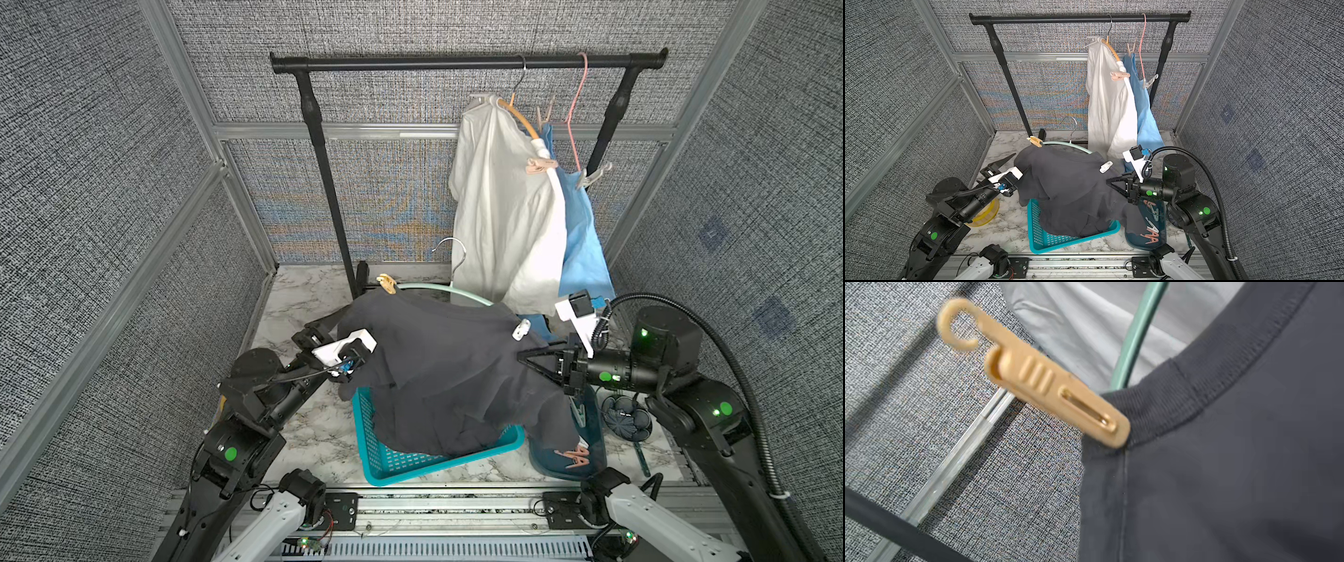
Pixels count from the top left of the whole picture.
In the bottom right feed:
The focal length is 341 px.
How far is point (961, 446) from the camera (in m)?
0.589
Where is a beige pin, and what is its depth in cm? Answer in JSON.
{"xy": [1055, 391], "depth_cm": 9.5}
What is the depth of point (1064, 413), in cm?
9.9
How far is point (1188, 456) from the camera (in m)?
0.113
